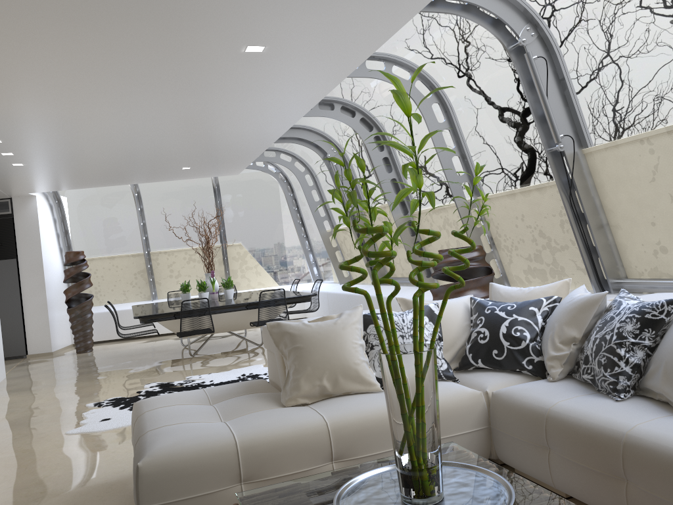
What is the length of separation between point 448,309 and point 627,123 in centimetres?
199

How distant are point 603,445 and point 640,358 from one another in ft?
1.69

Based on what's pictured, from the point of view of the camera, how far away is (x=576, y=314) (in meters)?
3.16

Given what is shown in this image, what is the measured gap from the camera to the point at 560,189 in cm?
473

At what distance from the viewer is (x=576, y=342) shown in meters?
3.13

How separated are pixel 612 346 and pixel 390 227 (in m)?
1.41

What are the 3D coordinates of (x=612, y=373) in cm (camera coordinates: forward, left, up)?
(275, -130, -57)

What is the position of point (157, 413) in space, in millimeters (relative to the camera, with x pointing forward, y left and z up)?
(3348, 1029, -927)

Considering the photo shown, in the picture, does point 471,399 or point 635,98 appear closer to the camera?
point 471,399

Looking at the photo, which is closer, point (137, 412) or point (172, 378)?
point (137, 412)

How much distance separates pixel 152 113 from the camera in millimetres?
5908

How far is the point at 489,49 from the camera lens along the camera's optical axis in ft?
17.0

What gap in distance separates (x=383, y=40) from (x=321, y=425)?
119 inches

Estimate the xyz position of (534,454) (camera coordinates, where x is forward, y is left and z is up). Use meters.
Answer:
(2.86, -0.97, -0.99)

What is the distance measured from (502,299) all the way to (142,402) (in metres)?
2.46

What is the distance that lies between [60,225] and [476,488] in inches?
437

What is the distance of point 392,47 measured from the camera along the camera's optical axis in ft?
18.7

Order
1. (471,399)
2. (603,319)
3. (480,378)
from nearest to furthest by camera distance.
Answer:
(603,319) < (471,399) < (480,378)

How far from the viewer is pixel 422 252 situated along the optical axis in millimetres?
2060

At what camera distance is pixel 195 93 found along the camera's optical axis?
538cm

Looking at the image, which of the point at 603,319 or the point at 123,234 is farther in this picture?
the point at 123,234

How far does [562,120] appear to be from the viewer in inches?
183

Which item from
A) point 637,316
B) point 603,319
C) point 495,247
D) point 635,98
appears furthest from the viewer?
point 495,247
